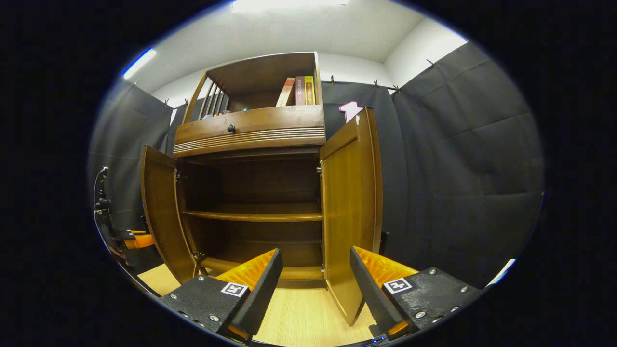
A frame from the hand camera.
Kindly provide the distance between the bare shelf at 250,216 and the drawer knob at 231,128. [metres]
My estimate is 0.332 m.

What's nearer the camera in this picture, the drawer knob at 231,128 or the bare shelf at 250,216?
The drawer knob is the nearer one.

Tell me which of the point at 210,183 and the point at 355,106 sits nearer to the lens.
I'd say the point at 210,183.

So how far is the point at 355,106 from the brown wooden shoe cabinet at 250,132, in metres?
They're about 0.888 m apart.

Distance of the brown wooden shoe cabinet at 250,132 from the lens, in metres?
Its depth is about 0.438 m.

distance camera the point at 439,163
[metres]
Its depth is about 0.685 m.

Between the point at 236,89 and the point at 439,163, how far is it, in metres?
1.376 m

